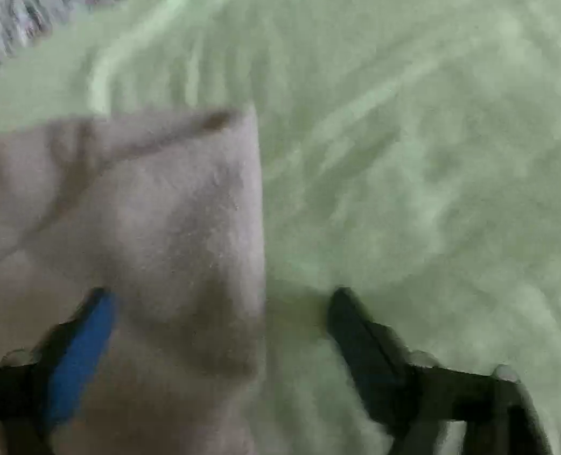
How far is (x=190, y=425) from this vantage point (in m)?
0.108

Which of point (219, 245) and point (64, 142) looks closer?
point (219, 245)

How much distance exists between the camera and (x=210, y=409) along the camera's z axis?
11.1 cm

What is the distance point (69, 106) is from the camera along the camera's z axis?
0.659 ft

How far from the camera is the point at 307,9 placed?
19.0 cm

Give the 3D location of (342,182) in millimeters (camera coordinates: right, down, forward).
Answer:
(28, -20, 147)

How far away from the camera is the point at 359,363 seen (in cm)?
9.3

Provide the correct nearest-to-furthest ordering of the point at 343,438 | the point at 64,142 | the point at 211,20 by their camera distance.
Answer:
the point at 343,438 → the point at 64,142 → the point at 211,20

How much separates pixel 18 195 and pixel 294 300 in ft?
0.605

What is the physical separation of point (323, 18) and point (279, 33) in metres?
0.033

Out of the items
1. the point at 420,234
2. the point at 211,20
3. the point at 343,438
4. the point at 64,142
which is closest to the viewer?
the point at 343,438

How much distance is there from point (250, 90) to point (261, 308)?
11.7 centimetres

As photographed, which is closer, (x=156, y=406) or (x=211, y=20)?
(x=156, y=406)

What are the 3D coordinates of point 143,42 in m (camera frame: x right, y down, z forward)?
(-0.099, -0.141, 0.206)

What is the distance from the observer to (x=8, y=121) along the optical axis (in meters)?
0.206

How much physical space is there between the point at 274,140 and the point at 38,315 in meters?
0.160

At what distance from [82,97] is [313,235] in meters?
0.196

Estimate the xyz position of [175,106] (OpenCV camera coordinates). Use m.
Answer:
(-0.060, -0.071, 0.178)

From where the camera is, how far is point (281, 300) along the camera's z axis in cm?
13.1

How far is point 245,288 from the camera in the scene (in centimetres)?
12.8

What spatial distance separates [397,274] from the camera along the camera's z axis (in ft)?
0.420

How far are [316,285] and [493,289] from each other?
0.078 metres

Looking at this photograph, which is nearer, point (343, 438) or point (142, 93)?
point (343, 438)
